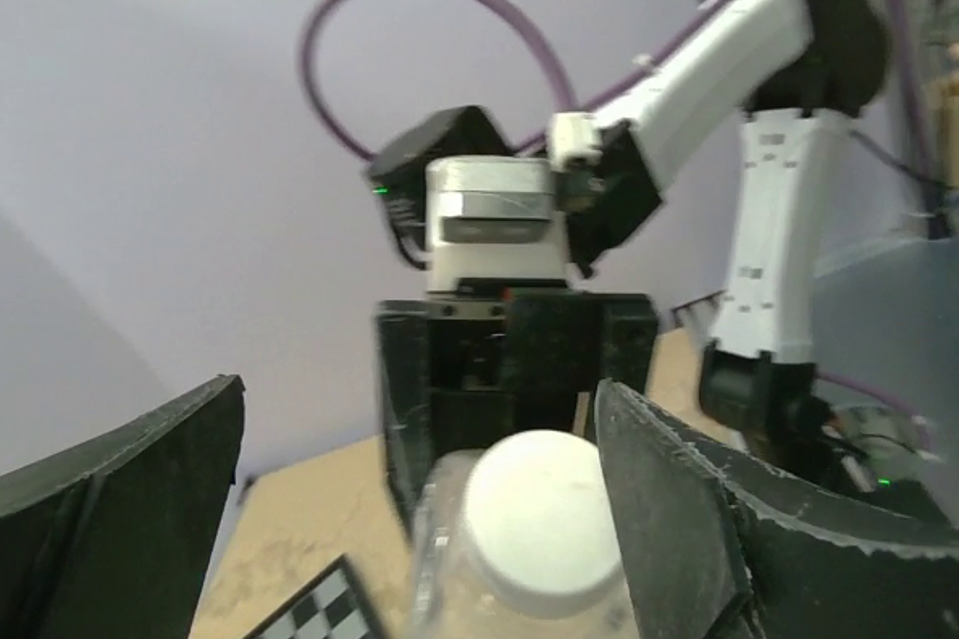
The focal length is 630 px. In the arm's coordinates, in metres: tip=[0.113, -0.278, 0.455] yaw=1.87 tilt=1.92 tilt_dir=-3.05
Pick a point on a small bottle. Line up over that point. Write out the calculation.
Small bottle: pixel (519, 581)
Where the gripper would land: (466, 464)
Gap right in the image ≈ 0.005 m
Gap up in the image ≈ -0.029 m
Image right, in the arm's axes = (cos(yaw), sin(yaw)) = (cos(1.87), sin(1.87)) = (-0.295, 0.956)
Image up, in the arm's axes = (-sin(yaw), cos(yaw)) = (-0.956, -0.295)
Move = gap right × image right + gap up × image up = 0.005 × (-0.295, 0.956) + (-0.029) × (-0.956, -0.295) = (0.026, 0.013) m
Target = tip + move = (0.113, -0.278) + (0.026, 0.013) = (0.139, -0.265) m
Length of the move = √(0.026² + 0.013²) = 0.029 m
Lined up before the move (within 0.02 m)? 0.029 ≥ 0.02, so no
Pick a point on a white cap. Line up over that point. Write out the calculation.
White cap: pixel (536, 522)
Where the gripper would land: (466, 464)
Gap right in the image ≈ 0.013 m
Gap up in the image ≈ -0.019 m
Image right, in the arm's axes = (cos(yaw), sin(yaw)) = (cos(1.87), sin(1.87)) = (-0.295, 0.956)
Image up, in the arm's axes = (-sin(yaw), cos(yaw)) = (-0.956, -0.295)
Move = gap right × image right + gap up × image up = 0.013 × (-0.295, 0.956) + (-0.019) × (-0.956, -0.295) = (0.014, 0.018) m
Target = tip + move = (0.113, -0.278) + (0.014, 0.018) = (0.127, -0.260) m
Length of the move = √(0.014² + 0.018²) = 0.023 m
Lined up before the move (within 0.02 m)? 0.023 ≥ 0.02, so no
